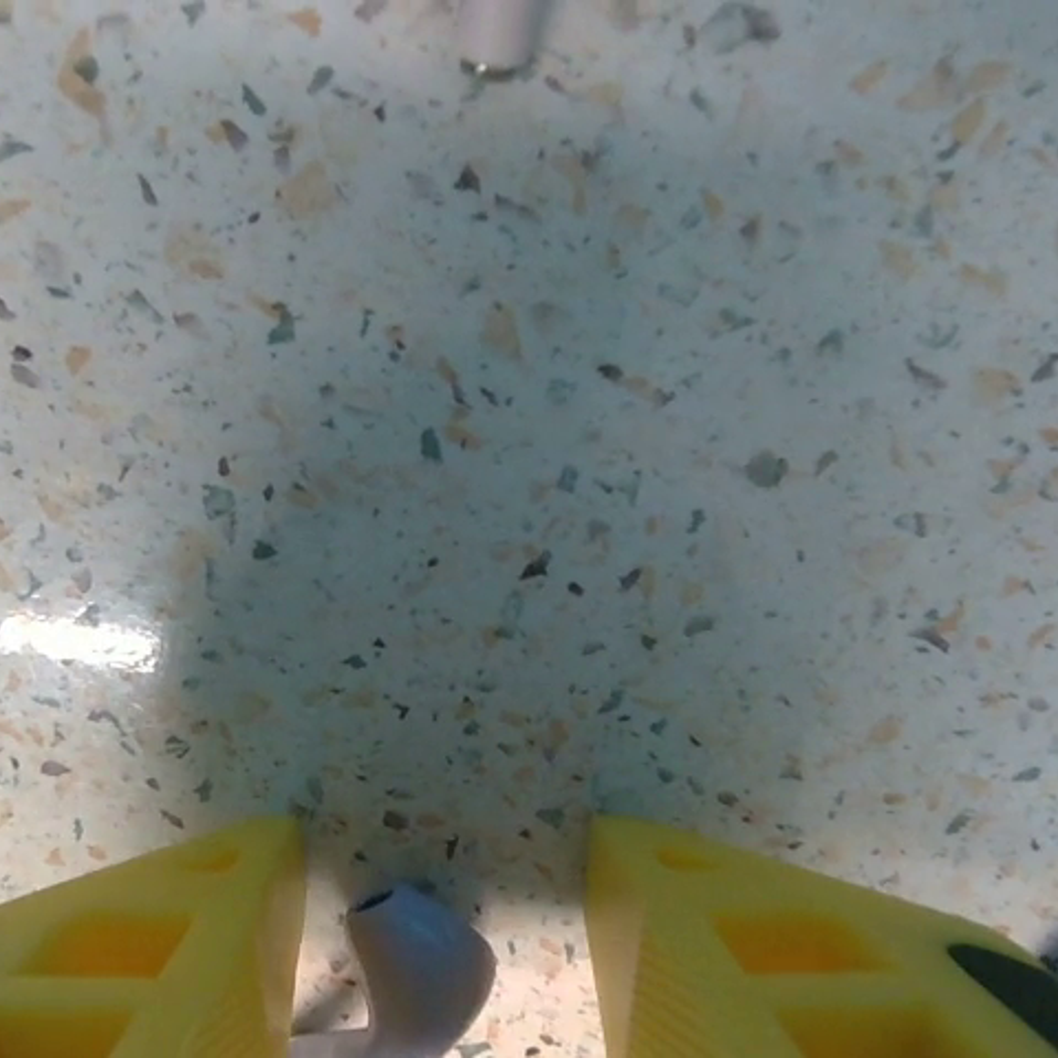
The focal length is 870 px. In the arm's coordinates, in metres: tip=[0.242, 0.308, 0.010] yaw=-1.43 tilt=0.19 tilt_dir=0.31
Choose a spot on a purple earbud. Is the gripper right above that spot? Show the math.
Purple earbud: pixel (424, 959)
Spot straight below the gripper: (443, 858)
Offset right in the picture ~ -0.002 m
Offset up in the picture ~ -0.008 m
Picture right, in the arm's axes = (cos(yaw), sin(yaw)) = (cos(-1.43), sin(-1.43)) = (0.140, -0.990)
Picture up, in the arm's axes = (-sin(yaw), cos(yaw)) = (0.990, 0.140)
Move = offset right * picture right + offset up * picture up = -0.002 * (0.140, -0.990) + (-0.008) * (0.990, 0.140) = (-0.008, 0.001) m
New position = tip + move = (0.242, 0.308) + (-0.008, 0.001) = (0.234, 0.309) m
Length of the move = sqrt((-0.008)**2 + 0.001**2) = 0.008 m
Lined up (within 0.02 m)? 0.008 < 0.02, so yes
